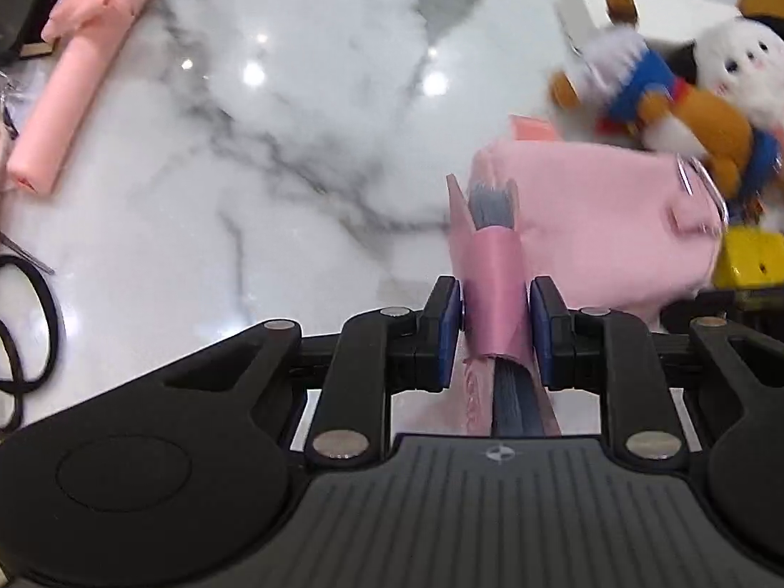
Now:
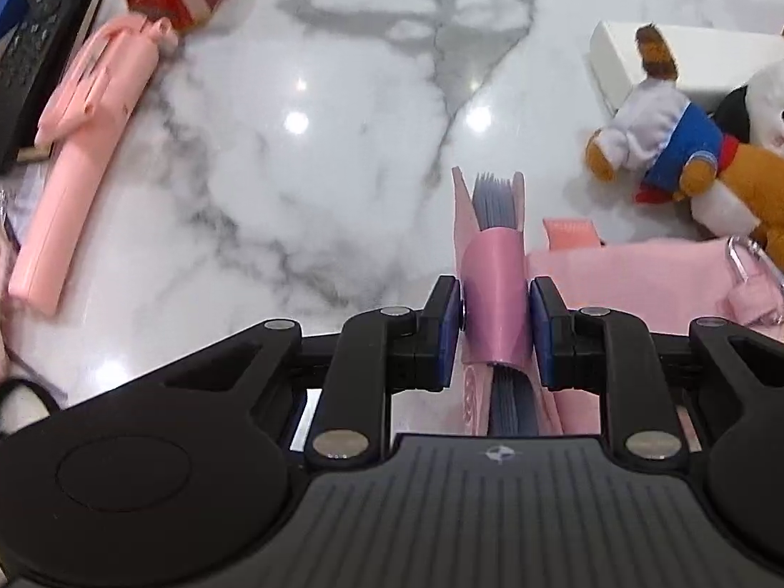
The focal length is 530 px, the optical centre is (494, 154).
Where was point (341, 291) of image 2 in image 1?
[327, 180]
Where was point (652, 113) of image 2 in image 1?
[615, 52]
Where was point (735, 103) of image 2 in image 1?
[684, 54]
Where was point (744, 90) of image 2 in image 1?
[693, 44]
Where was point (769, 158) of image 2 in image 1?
[715, 101]
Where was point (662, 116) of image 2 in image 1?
[624, 55]
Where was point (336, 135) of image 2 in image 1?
[328, 47]
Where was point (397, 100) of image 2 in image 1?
[384, 23]
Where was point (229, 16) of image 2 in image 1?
out of view
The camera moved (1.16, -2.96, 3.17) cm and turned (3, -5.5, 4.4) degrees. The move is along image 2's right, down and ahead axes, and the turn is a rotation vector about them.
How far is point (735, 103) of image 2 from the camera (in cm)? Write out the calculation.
Match in image 1: (684, 54)
Lens distortion: too large to triangulate
Depth by eye: about 27.1 cm
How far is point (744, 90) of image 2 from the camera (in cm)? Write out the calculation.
Match in image 1: (693, 44)
Lens distortion: too large to triangulate
Depth by eye: about 27.7 cm
